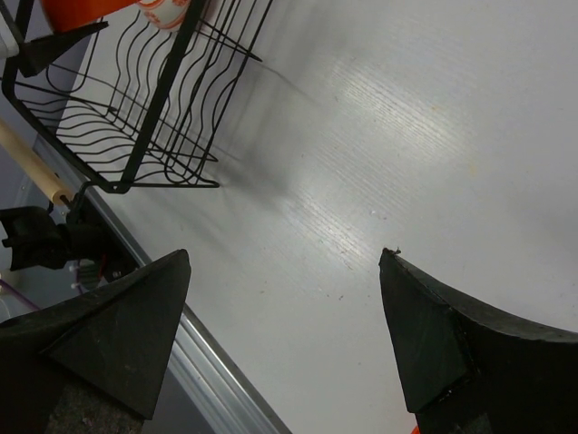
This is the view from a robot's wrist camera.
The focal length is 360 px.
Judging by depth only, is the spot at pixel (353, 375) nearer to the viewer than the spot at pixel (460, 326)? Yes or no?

no

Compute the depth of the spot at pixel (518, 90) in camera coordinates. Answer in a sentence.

From the viewpoint of this photo, the spot at pixel (518, 90) is 0.314 m away.

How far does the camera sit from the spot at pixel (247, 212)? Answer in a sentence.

In camera coordinates, the spot at pixel (247, 212) has a depth of 0.473 m.

